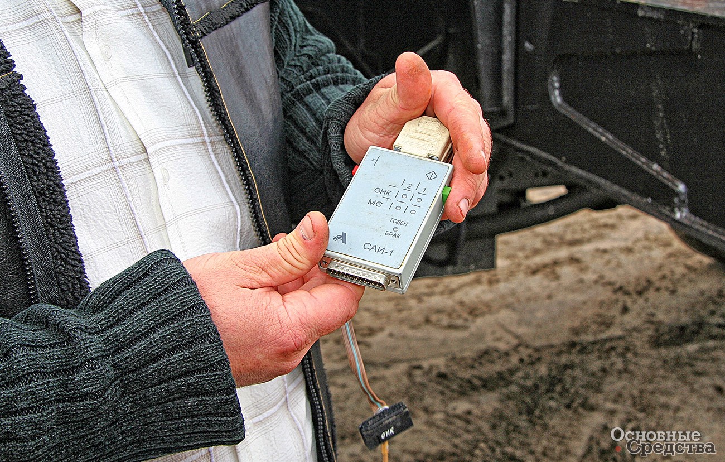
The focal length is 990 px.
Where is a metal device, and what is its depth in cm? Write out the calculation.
Position in the image: (391, 209)
Endpoints: (353, 281), (437, 120)
Span in the image = √((437 - 353)² + (281 - 120)²) = 182 px
True span ≈ 11.2 cm
Distance from the camera = focal length · true span / span in the image = 990 · 11.2 / 182 = 60.9 cm
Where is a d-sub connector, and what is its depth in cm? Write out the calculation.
Position in the image: (357, 275)
Endpoints: (327, 266), (387, 283)
Span in the image = √((387 - 327)² + (283 - 266)²) = 62 px
True span ≈ 3.7 cm
Distance from the camera = focal length · true span / span in the image = 990 · 3.7 / 62 = 59.1 cm
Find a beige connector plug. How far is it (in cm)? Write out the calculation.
Position in the image: (425, 139)
Endpoints: (398, 135), (452, 145)
Span in the image = √((452 - 398)² + (145 - 135)²) = 55 px
True span ≈ 3.6 cm
Distance from the camera = focal length · true span / span in the image = 990 · 3.6 / 55 = 64.8 cm
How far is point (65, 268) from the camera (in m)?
0.58
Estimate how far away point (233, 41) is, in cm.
65.8
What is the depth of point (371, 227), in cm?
60.3
